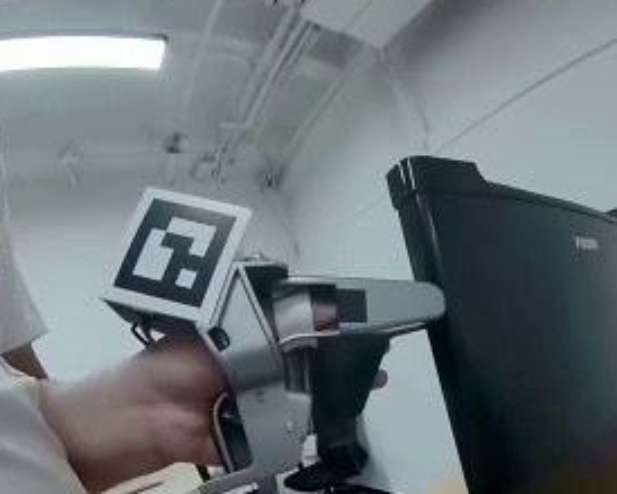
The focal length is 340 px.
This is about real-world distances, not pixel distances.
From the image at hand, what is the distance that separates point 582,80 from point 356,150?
160.9cm

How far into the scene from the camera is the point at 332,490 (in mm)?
2494

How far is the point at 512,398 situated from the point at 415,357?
188.0cm

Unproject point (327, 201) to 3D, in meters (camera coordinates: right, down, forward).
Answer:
(0.145, -0.361, 2.937)

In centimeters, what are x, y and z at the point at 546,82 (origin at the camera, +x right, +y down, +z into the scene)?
(92.6, -81.0, 128.5)

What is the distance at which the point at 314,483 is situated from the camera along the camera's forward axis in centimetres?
205.5

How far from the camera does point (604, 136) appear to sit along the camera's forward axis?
3.358 ft

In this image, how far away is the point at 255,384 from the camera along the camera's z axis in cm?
17.8

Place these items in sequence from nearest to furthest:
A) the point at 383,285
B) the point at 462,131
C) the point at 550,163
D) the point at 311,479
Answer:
the point at 383,285 → the point at 550,163 → the point at 462,131 → the point at 311,479

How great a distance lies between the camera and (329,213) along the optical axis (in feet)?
9.51

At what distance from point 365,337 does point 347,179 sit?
100.40 inches

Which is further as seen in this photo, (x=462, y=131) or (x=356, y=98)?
(x=356, y=98)

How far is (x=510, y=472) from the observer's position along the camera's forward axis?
16.2 centimetres

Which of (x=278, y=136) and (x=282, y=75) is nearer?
(x=282, y=75)

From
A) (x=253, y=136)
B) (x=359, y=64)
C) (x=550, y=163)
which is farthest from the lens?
(x=253, y=136)

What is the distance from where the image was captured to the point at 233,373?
17.2 cm

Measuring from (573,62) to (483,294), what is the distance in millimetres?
1580

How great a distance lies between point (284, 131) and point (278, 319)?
3254 millimetres

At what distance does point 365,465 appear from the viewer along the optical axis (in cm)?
246.6

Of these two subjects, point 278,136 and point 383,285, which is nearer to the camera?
point 383,285

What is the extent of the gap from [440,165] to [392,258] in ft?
6.41

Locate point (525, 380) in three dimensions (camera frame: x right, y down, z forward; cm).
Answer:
(15.2, 9.0, 19.6)

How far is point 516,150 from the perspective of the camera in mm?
1396
